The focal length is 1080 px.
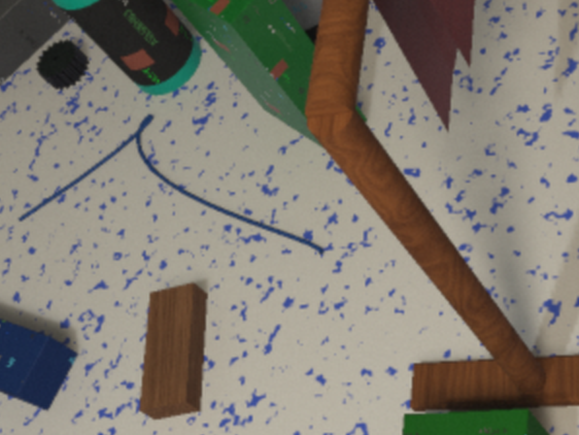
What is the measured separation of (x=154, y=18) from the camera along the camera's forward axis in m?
0.894

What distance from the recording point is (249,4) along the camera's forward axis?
702mm

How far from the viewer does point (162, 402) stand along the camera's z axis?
30.33 inches

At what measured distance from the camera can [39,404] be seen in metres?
0.831

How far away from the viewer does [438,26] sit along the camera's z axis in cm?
61.3

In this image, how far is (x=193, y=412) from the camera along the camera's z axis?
30.72 inches

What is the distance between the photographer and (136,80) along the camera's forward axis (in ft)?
3.081
